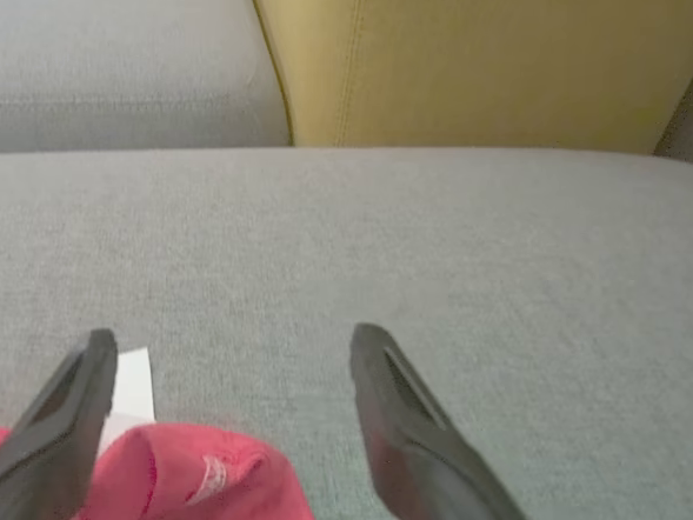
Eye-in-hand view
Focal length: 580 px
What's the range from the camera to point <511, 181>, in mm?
372 mm.
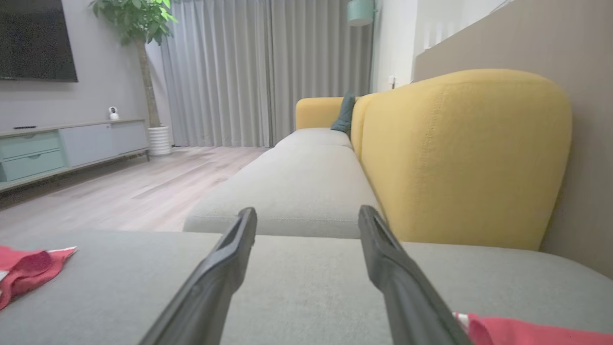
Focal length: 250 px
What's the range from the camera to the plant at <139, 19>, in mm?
2868 mm.
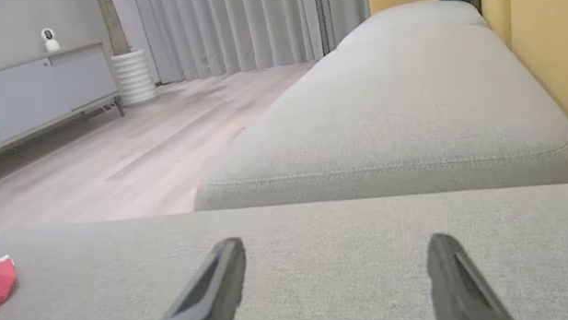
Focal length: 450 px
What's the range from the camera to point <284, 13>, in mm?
3880 mm.
